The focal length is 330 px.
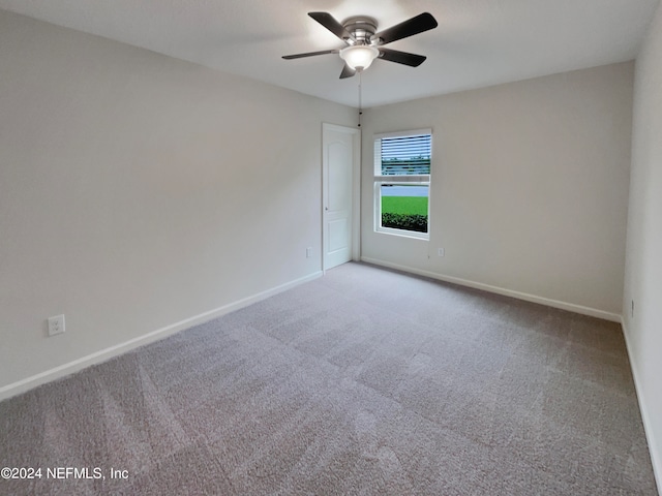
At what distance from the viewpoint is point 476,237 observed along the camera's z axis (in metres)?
4.05

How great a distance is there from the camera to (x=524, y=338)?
288 centimetres

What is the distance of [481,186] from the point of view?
3.92 metres

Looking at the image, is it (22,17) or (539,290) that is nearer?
(22,17)

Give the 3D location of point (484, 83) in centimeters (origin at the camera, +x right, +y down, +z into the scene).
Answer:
(166, -178, 357)

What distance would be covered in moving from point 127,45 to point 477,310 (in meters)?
3.91

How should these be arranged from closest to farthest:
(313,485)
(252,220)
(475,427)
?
(313,485)
(475,427)
(252,220)

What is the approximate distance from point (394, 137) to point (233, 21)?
9.73ft

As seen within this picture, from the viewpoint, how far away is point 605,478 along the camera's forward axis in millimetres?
1546

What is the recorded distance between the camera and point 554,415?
6.43 ft

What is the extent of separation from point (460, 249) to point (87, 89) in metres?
4.03

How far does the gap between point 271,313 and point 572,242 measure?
314 cm

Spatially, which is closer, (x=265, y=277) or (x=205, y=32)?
(x=205, y=32)

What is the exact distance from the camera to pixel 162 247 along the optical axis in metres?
2.89

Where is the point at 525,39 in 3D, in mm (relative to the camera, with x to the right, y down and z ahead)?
(1436, -1535, 2436)

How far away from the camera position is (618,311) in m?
3.17

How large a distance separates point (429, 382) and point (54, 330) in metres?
2.67

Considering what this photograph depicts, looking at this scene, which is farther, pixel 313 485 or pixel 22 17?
pixel 22 17

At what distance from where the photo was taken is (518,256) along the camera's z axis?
12.2ft

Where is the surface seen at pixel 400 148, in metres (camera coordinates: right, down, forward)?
(0.99, -1.41, 4.68)

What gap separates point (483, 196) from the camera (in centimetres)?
392

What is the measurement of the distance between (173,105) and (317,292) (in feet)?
7.95

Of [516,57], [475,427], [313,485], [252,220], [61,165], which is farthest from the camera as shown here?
[252,220]
